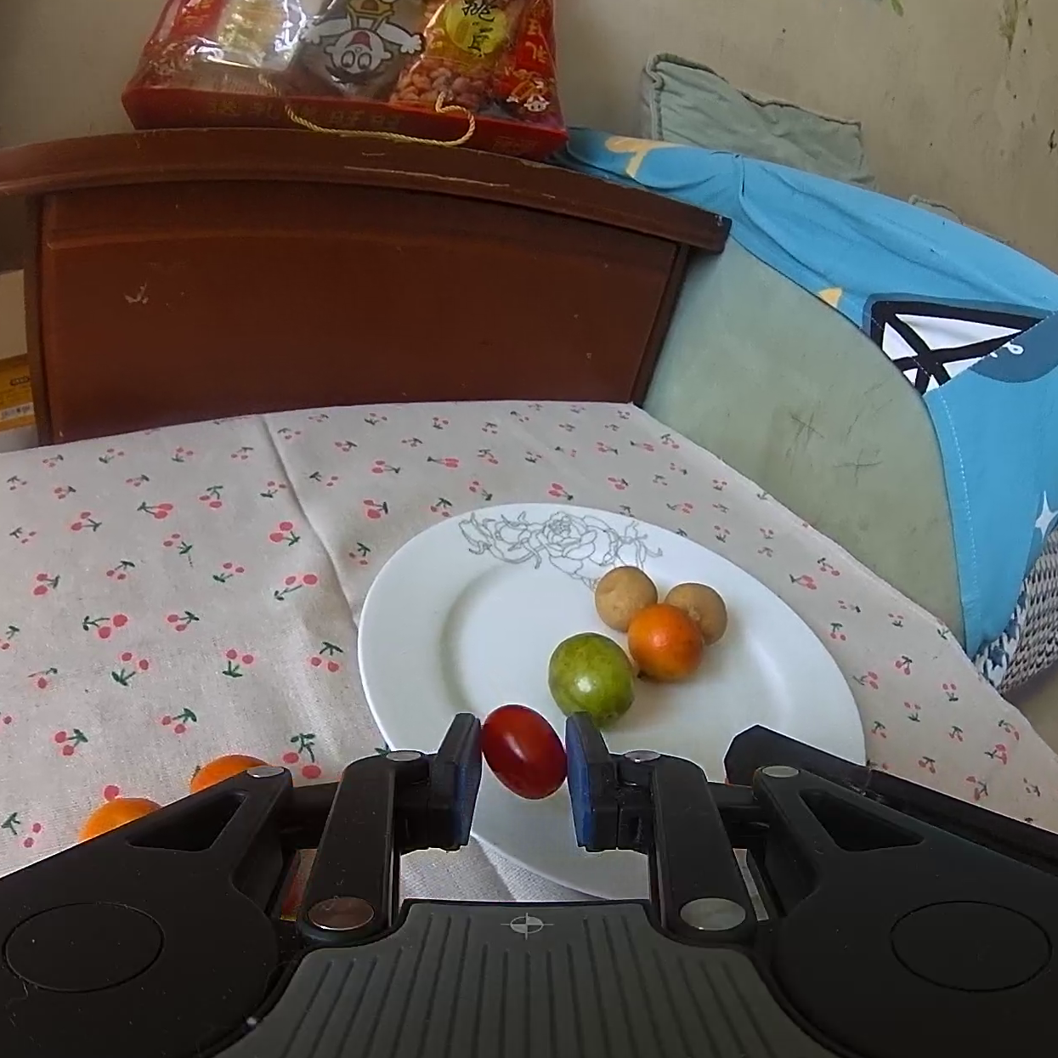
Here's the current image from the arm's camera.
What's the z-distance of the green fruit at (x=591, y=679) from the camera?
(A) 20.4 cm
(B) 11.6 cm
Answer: (A) 20.4 cm
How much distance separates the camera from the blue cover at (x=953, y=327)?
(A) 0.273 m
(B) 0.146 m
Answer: (A) 0.273 m
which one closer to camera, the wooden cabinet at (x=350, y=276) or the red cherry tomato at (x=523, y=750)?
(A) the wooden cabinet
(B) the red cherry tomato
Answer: (B) the red cherry tomato
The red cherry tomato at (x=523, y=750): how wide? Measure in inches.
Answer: 0.7 in
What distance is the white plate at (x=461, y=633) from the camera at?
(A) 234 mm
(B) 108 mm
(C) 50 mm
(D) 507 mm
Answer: (A) 234 mm
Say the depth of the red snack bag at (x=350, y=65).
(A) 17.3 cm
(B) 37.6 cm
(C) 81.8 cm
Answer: (B) 37.6 cm
